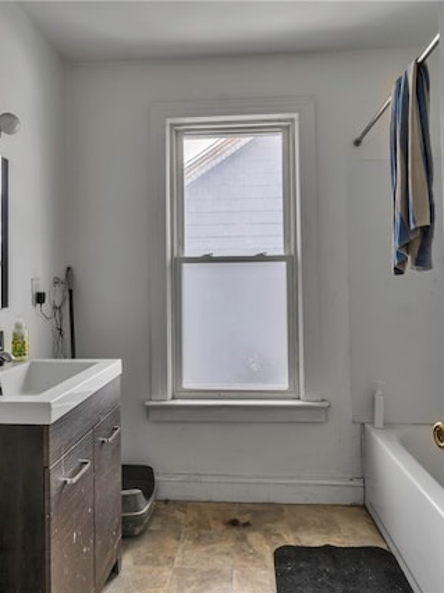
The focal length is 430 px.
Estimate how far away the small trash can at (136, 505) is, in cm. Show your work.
Edge pixels: (139, 464), (137, 536)
Physical span ~ 33.3 cm
Apparent span = sqrt((139 - 137)**2 + (536 - 464)**2) = 72 px
Distance = focal length * physical span / apparent span = 430 * 33.3 / 72 = 198.9 cm
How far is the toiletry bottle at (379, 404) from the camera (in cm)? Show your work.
Edge pixels: (379, 380), (379, 428)
Physical span ~ 24.9 cm
Apparent span = 428 - 380 = 48 px
Distance = focal length * physical span / apparent span = 430 * 24.9 / 48 = 223.1 cm
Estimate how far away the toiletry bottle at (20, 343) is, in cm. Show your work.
Edge pixels: (19, 321), (19, 360)
Physical span ~ 16.4 cm
Apparent span = 360 - 321 = 39 px
Distance = focal length * physical span / apparent span = 430 * 16.4 / 39 = 180.8 cm
